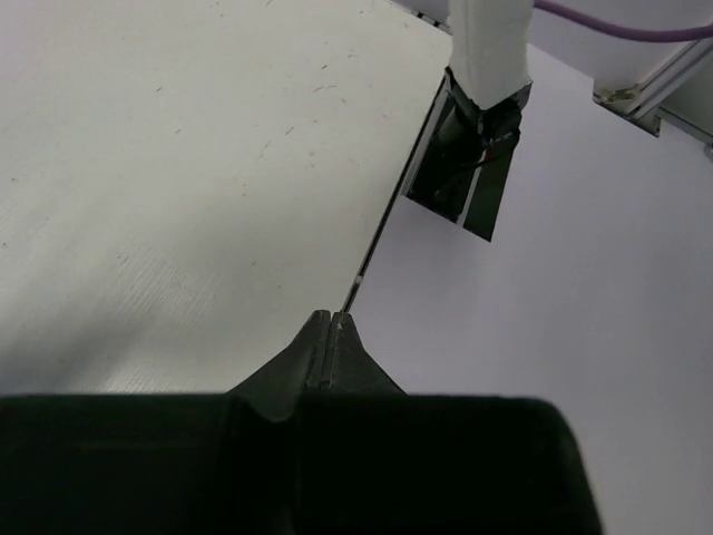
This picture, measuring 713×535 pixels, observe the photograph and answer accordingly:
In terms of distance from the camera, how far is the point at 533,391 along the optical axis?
473 millimetres

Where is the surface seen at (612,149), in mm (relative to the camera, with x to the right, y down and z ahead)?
(409, -188, 670)

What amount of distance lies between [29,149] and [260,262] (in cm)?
25.3

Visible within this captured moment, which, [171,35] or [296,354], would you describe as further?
[171,35]

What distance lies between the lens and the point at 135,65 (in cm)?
50.0

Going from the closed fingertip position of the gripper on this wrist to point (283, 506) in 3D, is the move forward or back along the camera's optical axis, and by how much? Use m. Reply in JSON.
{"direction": "back", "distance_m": 0.088}

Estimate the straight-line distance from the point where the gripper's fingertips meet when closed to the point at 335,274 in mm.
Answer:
316

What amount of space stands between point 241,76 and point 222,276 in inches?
10.43

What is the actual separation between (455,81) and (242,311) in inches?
12.64

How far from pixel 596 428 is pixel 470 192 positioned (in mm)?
310

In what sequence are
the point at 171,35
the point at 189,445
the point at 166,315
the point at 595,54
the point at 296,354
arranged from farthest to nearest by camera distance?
the point at 595,54
the point at 171,35
the point at 166,315
the point at 296,354
the point at 189,445

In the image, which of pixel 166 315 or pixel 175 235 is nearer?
pixel 166 315

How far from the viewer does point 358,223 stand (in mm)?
497

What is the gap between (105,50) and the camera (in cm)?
49.6

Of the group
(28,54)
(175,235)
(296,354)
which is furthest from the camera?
(28,54)

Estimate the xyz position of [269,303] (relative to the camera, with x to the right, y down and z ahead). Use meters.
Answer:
(-0.078, 0.032, 0.434)

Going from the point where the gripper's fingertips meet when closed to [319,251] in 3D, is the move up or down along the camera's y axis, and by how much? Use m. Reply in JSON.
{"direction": "up", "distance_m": 0.039}

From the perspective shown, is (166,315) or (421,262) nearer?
(166,315)

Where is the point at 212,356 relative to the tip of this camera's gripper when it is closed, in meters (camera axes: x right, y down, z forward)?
(-0.119, 0.061, 0.252)

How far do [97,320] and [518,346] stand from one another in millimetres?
430

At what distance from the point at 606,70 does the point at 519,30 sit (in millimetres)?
477

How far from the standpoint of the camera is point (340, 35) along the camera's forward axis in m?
0.61

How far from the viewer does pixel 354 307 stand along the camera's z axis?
0.46 m

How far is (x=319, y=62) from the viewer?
0.58m

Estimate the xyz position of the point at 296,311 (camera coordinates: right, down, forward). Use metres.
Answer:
(-0.051, 0.040, 0.439)

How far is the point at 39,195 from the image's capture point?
41.5 cm

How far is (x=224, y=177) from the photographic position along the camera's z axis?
1.557ft
